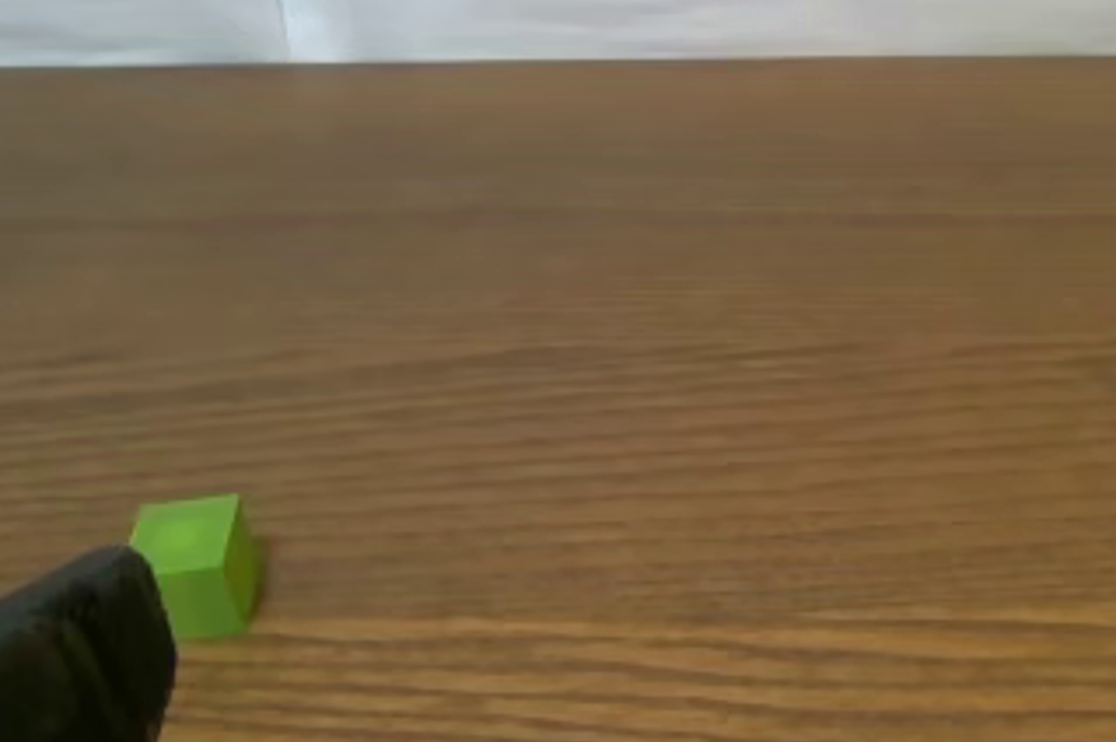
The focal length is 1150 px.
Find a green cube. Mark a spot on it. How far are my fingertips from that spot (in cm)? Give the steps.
Where the fingertips would meet: at (733, 607), depth: about 9.8 cm
Green cube: at (197, 568), depth: about 29.2 cm
Ahead = object depth - fingertip depth = 29.2 - 9.8 = 19.4 cm
Right of the fingertips: about -13.7 cm
Down from the fingertips: about 4.8 cm
Distance = sqrt(ahead^2 + right^2 + down^2) = sqrt(19.4^2 + (-13.7)^2 + 4.8^2) = 24.2 cm
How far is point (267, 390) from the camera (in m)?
0.391
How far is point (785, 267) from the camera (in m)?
0.455
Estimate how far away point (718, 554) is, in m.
0.329
